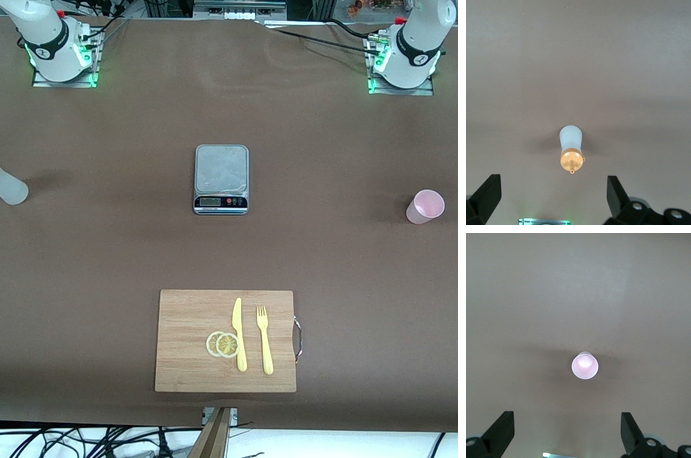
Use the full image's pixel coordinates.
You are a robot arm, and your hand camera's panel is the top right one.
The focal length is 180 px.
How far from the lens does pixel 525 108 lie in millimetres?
541

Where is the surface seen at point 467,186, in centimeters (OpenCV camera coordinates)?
(-39.0, 26.2, 60.9)

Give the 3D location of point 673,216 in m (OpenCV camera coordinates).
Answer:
(0.049, 0.054, 0.096)

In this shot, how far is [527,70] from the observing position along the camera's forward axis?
51.0 centimetres

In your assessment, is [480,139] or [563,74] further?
[480,139]

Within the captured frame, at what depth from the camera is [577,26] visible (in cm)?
48.6

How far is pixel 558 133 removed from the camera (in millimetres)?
570

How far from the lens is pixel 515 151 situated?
22.83 inches

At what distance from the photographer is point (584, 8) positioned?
476 mm

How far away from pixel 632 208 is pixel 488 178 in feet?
0.35

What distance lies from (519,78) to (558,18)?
19.6 cm

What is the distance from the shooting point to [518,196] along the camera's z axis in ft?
2.07

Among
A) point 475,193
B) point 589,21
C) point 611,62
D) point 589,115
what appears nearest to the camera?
point 475,193

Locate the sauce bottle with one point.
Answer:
[571, 146]

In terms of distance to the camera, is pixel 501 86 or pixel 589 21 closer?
pixel 589 21

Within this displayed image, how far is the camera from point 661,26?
500 mm

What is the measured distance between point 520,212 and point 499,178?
59.5 cm

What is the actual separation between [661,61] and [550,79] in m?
0.32
